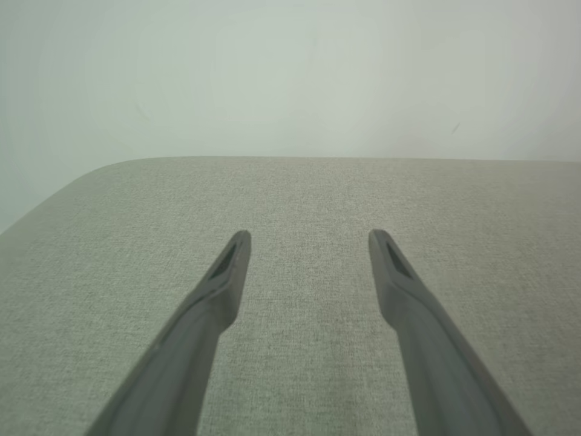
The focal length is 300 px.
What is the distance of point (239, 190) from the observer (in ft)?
1.07

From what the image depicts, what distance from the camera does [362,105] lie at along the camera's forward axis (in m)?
0.54

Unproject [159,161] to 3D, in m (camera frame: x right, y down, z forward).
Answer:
(-0.185, -0.080, 0.428)

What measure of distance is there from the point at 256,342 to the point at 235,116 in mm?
474

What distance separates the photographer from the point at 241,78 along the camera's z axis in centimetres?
52.5

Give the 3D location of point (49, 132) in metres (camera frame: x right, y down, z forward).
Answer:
(-0.479, -0.169, 0.596)

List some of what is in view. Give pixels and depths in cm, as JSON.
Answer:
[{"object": "pale wall", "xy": [305, 72], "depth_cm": 51.5}]

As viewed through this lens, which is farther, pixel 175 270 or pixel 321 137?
pixel 321 137

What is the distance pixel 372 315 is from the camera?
18.5 cm

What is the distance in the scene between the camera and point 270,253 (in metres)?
0.23

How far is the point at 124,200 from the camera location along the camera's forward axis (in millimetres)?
326

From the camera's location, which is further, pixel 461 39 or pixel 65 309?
pixel 461 39

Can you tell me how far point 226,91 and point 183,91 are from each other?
0.08m

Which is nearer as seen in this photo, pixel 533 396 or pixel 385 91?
pixel 533 396

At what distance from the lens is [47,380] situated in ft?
0.54

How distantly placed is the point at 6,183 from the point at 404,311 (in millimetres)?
892

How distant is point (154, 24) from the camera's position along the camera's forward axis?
0.49 meters

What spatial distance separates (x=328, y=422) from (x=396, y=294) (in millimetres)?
102
